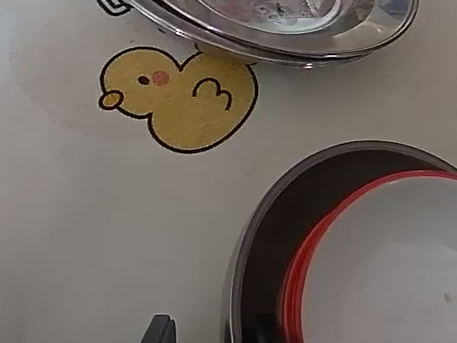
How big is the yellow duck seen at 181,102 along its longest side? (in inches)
2.6 inches
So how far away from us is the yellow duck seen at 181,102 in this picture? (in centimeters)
22.8 centimeters
